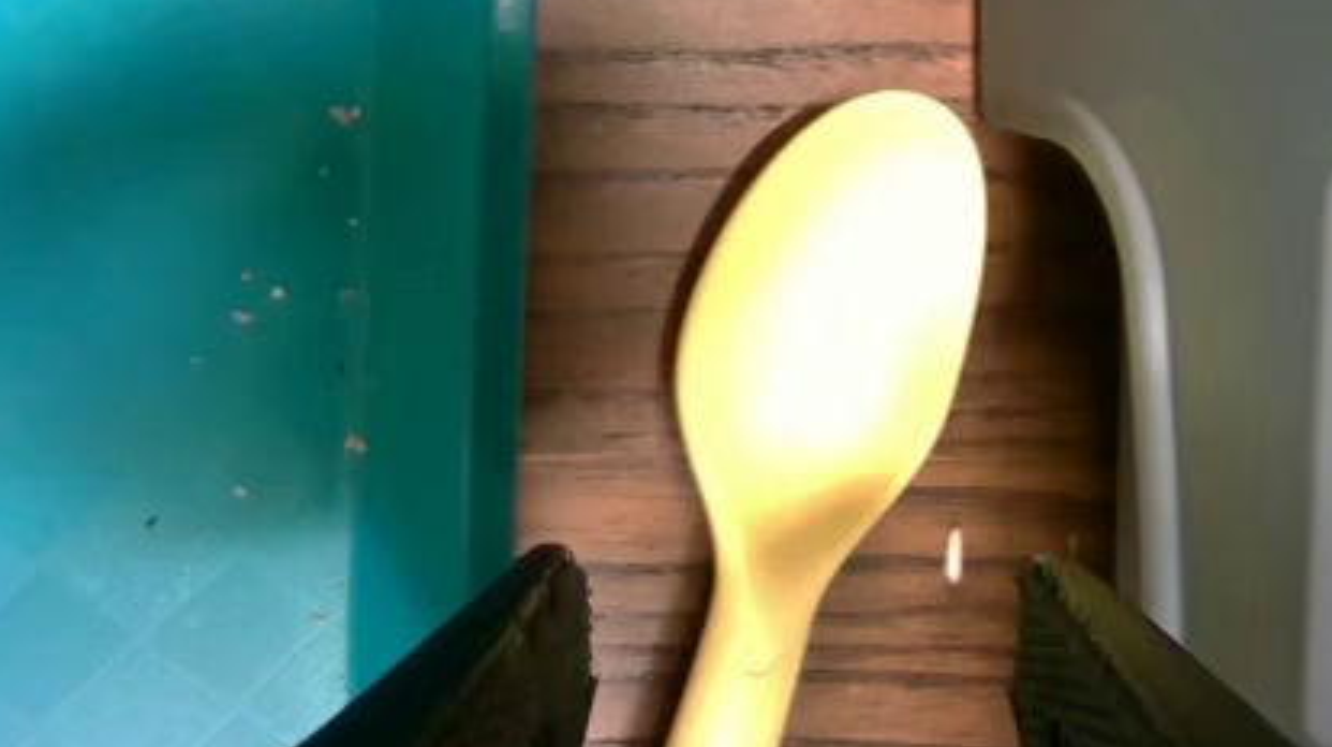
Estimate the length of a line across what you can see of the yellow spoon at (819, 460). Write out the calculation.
True size ≈ 2.6 cm
Opposite edges: (682, 419), (901, 485)
Apparent size = √((901 − 682)² + (485 − 419)²) = 229 px
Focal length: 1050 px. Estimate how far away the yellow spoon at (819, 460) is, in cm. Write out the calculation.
Depth = focal length × true size / apparent size = 1050 × 2.6 / 229 = 11.9 cm
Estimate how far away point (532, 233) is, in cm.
11.6
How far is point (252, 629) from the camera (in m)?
0.11
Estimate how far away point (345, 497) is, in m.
0.11
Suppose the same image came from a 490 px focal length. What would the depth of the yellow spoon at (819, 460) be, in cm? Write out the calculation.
Depth = focal length × true size / apparent size = 490 × 2.6 / 229 = 5.6 cm
